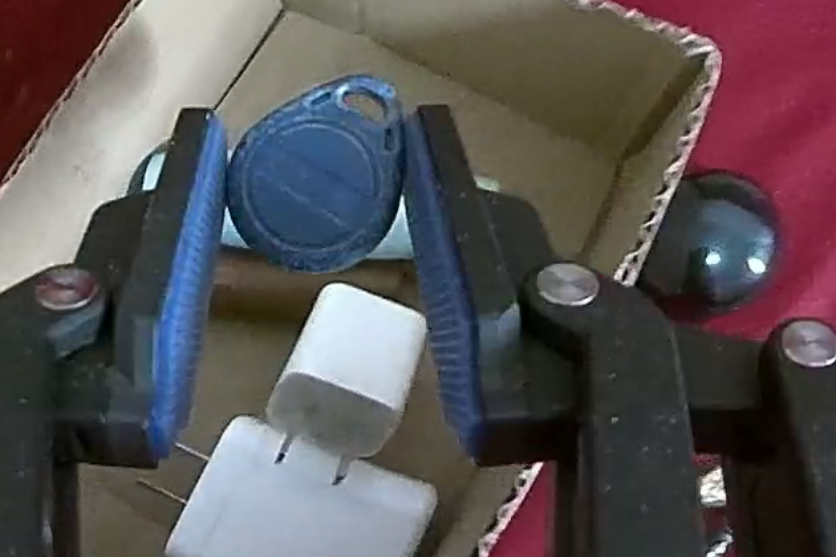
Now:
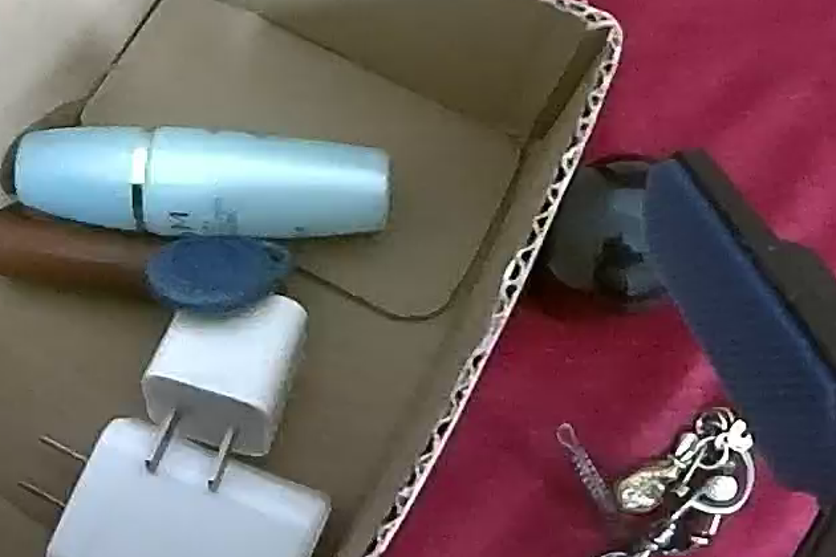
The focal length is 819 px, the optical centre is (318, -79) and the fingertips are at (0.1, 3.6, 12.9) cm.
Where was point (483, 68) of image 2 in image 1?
[585, 89]
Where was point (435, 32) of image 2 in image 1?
[542, 56]
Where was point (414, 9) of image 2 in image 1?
[523, 35]
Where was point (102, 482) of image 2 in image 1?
[224, 478]
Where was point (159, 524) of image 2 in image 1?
[280, 515]
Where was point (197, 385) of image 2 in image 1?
[334, 382]
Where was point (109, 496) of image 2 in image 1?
[231, 491]
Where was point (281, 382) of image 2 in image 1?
[405, 382]
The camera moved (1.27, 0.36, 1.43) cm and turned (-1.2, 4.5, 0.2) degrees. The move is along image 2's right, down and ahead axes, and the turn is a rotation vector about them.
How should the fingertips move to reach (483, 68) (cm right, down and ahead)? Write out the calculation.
In image 1: (585, 89)
Lens distortion: too large to triangulate
Estimated depth ≈ 18.2 cm
Right of the camera = (x − centre x) × depth / focal length = (483 − 318) × 18.2 / 819 = 3.7 cm
Down from the camera = (y − centre y) × depth / focal length = (68 − (-79)) × 18.2 / 819 = 3.3 cm
Offset = (right, down, depth) − fingertips = (3.7, 3.3, 18.2) − (0.1, 3.6, 12.9) = (3.6, -0.3, 5.3) cm
Between the fingers? no
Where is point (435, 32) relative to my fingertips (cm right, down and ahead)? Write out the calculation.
In image 1: (542, 56)
Lens distortion: too large to triangulate
Estimated depth ≈ 18.1 cm
Right of the camera = (x − centre x) × depth / focal length = (435 − 318) × 18.1 / 819 = 2.6 cm
Down from the camera = (y − centre y) × depth / focal length = (32 − (-79)) × 18.1 / 819 = 2.5 cm
Offset = (right, down, depth) − fingertips = (2.6, 2.5, 18.1) − (0.1, 3.6, 12.9) = (2.5, -1.1, 5.2) cm
Between the fingers? no
